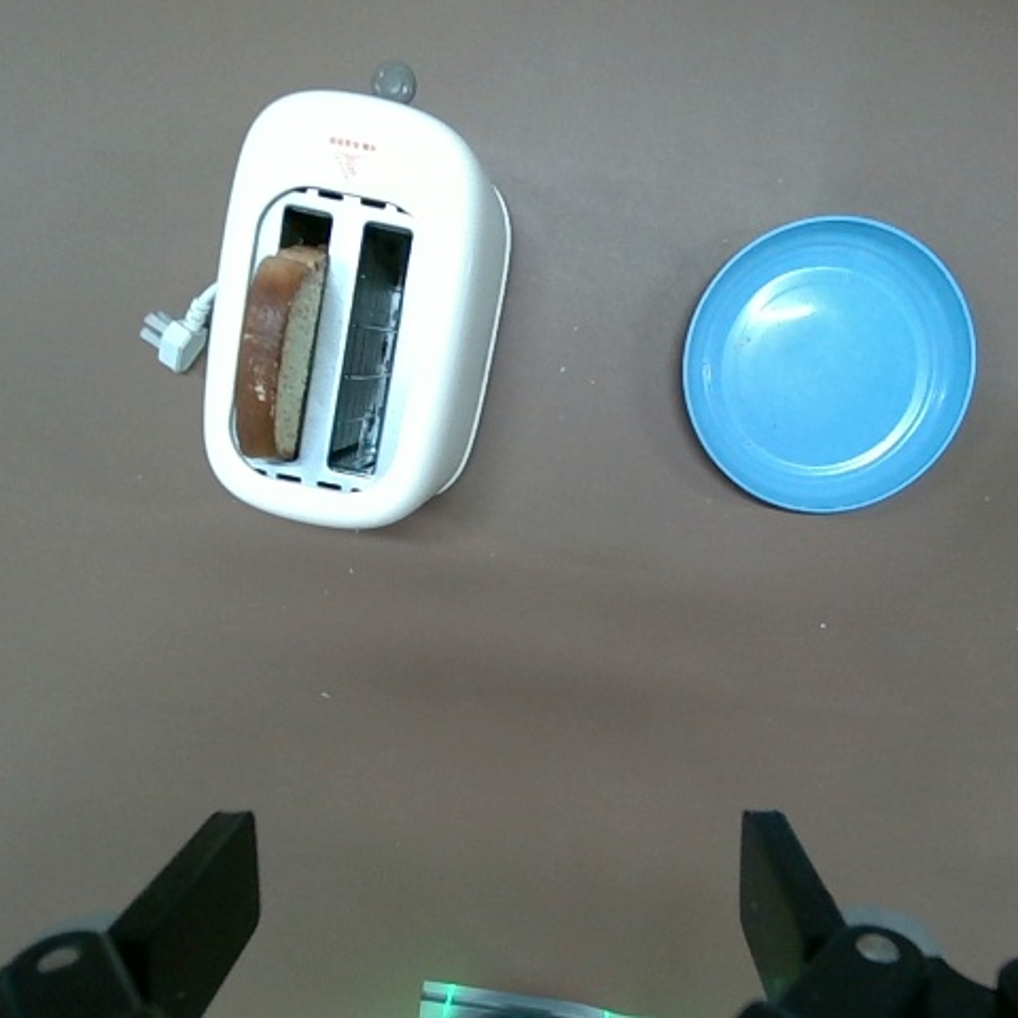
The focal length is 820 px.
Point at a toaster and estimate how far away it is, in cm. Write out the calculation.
Position in the image: (357, 179)
Opposite edges: (322, 525), (389, 100)
Span in the image = √((389 - 322)² + (525 - 100)²) = 430 px
Actual span ≈ 21.7 cm
Distance = focal length · actual span / span in the image = 820 · 21.7 / 430 = 41.4 cm
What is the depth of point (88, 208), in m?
0.56
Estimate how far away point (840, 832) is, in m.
0.64
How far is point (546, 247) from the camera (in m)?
0.56
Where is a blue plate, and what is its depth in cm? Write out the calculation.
Position in the image: (832, 338)
Opposite edges: (829, 217), (829, 512)
Span in the image = 512 - 217 = 295 px
Actual span ≈ 19.8 cm
Distance = focal length · actual span / span in the image = 820 · 19.8 / 295 = 55.0 cm
